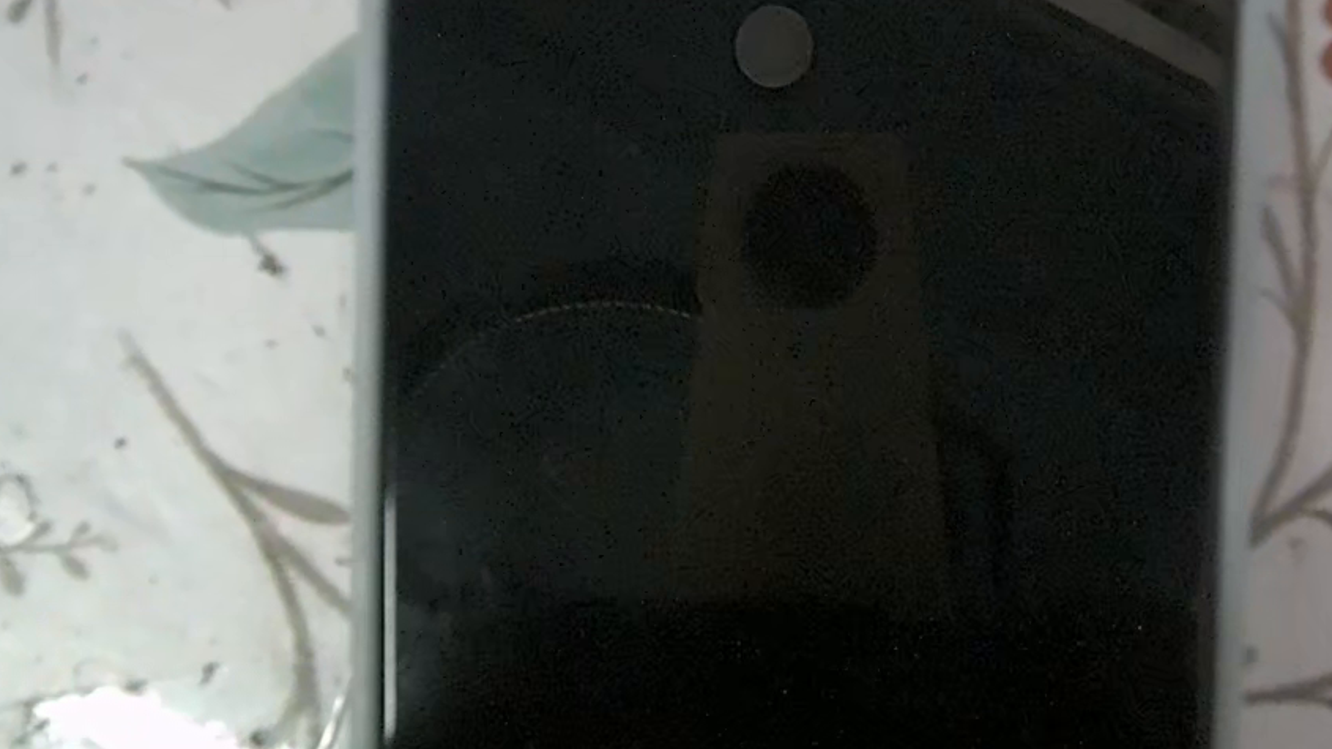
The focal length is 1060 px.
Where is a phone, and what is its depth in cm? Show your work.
Location: (809, 188)
Opposite edges: (361, 451), (1226, 464)
Apparent size = sqrt((1226 - 361)^2 + (464 - 451)^2) = 865 px
Real size: about 7.6 cm
Depth = focal length * real size / apparent size = 1060 * 7.6 / 865 = 9.3 cm
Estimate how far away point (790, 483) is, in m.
0.091
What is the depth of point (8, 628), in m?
0.099
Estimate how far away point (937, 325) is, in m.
0.092
